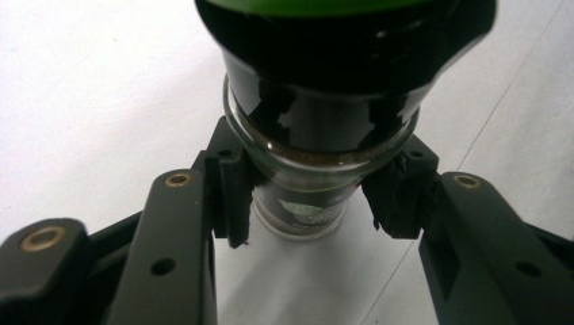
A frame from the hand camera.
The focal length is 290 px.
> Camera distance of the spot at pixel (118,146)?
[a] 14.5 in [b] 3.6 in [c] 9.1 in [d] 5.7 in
[d] 5.7 in
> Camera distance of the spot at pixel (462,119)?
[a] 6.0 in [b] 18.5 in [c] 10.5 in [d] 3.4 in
[a] 6.0 in
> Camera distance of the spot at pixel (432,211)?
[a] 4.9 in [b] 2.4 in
[b] 2.4 in
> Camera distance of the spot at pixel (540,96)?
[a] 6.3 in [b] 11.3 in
[a] 6.3 in
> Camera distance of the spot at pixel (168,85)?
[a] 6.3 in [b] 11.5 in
[a] 6.3 in
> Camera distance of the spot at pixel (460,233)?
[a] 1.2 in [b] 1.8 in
[b] 1.8 in
